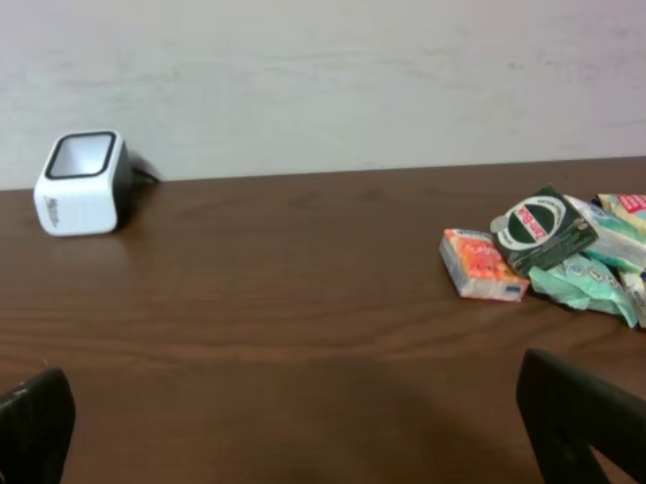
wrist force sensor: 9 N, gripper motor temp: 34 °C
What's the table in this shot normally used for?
Putting things on or working at
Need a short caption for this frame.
A white device and a cluster of small colourful packs sit on a dark wooden table.
does the camera sit more than 120 cm from the pale wall at x=288, y=67
Answer yes or no.
no
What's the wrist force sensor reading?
The wrist force sensor reads 9 N.
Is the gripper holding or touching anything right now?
No, nothing
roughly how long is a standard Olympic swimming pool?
An Olympic swimming pool is 50 metres long.
